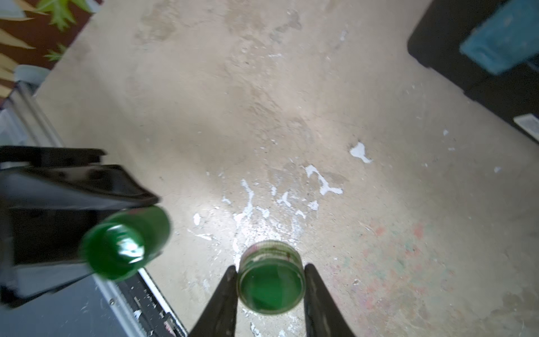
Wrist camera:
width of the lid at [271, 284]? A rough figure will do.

30 millimetres

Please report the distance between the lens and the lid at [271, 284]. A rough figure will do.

84 millimetres

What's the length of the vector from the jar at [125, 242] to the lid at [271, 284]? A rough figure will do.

78 millimetres

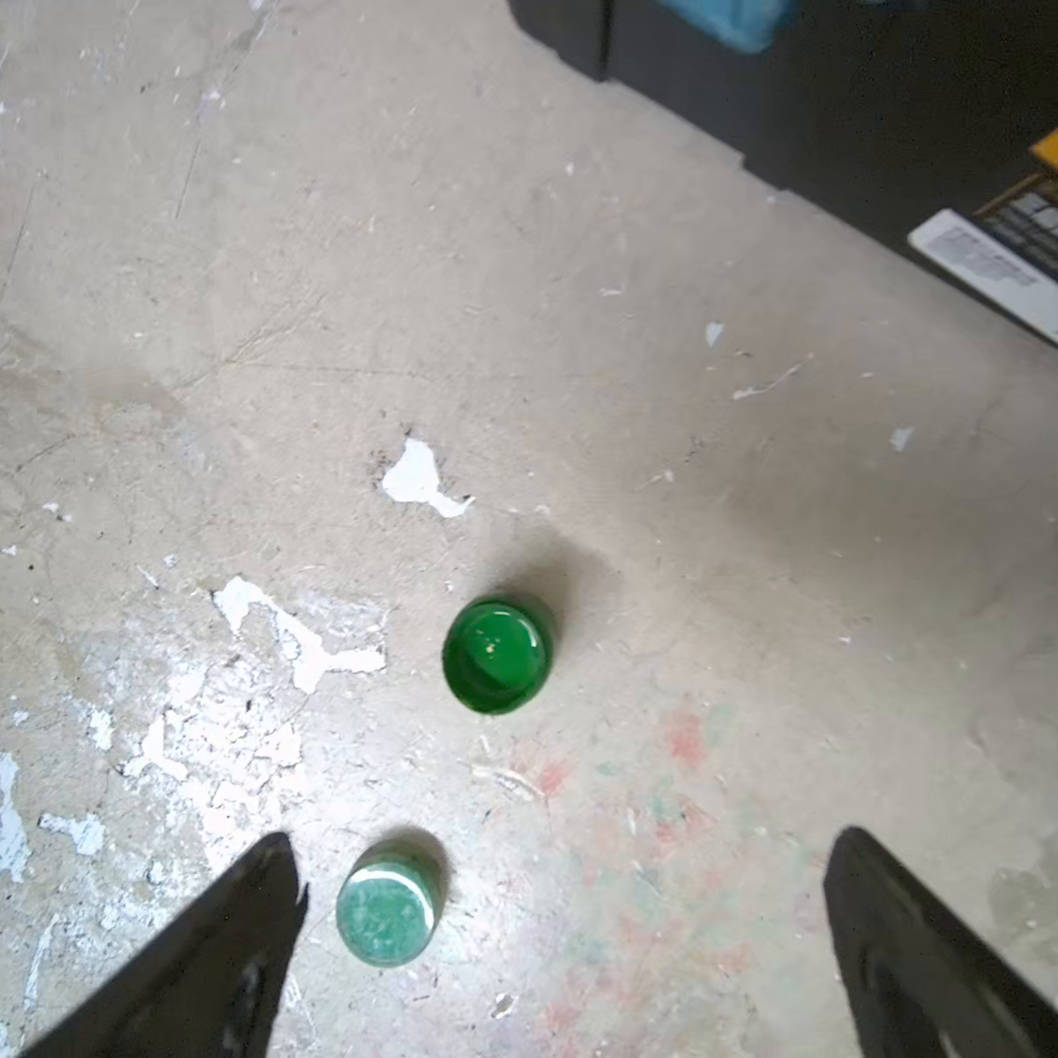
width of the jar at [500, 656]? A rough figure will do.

32 millimetres

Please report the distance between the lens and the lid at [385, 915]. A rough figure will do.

192 millimetres

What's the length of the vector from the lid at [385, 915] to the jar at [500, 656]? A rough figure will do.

92 millimetres

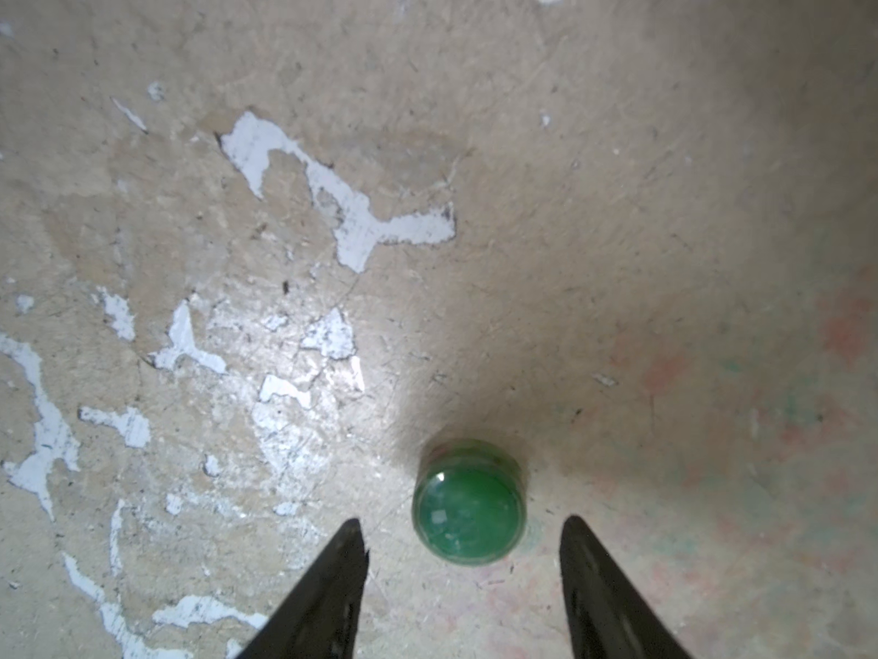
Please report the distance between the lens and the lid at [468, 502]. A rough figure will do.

102 millimetres

